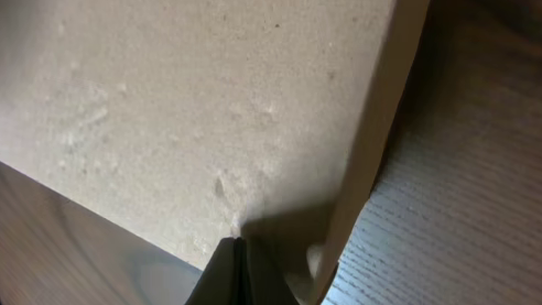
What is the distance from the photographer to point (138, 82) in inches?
4.19

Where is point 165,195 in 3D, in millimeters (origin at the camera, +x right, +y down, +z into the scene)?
(-32, 13, 108)

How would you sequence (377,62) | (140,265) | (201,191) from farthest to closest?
(140,265)
(201,191)
(377,62)

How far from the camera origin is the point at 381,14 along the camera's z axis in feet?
0.26

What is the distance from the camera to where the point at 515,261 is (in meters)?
0.16

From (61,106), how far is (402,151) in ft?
0.48

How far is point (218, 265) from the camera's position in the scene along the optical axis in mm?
74

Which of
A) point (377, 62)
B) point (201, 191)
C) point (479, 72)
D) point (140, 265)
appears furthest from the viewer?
point (140, 265)

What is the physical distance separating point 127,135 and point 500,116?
15.0cm

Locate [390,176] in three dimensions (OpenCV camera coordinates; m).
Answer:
(0.057, 0.012, 0.179)

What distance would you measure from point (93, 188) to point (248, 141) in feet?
0.21

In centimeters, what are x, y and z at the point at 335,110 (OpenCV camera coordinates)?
(1.5, -1.0, 8.6)

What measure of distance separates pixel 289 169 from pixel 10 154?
0.12m

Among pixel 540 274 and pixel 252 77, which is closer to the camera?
pixel 252 77

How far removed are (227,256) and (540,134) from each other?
143 mm

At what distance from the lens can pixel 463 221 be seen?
0.17 meters

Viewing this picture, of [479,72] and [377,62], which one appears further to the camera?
[479,72]

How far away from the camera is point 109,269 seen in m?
0.28

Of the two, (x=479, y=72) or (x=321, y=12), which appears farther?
(x=479, y=72)

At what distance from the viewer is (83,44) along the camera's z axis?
0.11m

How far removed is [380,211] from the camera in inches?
7.23

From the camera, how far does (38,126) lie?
4.99 inches

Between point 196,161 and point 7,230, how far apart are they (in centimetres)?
33.5
